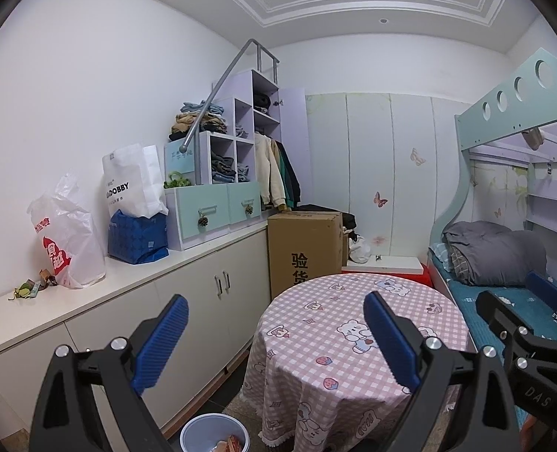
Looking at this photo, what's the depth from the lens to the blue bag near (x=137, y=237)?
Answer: 0.82 meters
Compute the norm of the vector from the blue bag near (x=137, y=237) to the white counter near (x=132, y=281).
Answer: 0.24 meters
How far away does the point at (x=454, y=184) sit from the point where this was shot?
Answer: 1.54 meters
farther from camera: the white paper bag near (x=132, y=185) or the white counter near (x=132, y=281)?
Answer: The white paper bag
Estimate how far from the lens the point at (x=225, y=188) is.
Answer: 1.26 meters
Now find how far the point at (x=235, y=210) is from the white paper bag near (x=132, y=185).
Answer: 0.66 meters
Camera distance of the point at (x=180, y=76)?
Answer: 1.27 meters
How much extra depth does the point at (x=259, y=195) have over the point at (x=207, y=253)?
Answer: 0.59 meters
